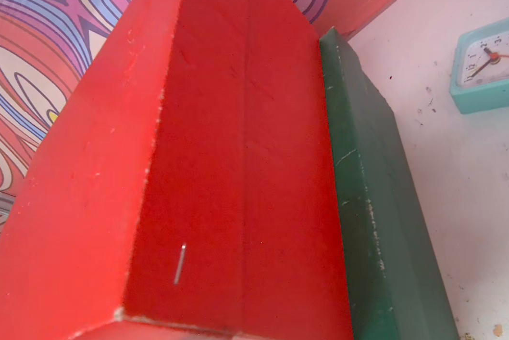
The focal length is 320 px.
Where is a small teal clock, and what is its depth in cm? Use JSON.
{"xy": [500, 56], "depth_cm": 26.7}
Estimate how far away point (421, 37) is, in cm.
36.6
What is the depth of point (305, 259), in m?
0.151
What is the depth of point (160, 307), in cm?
8.8
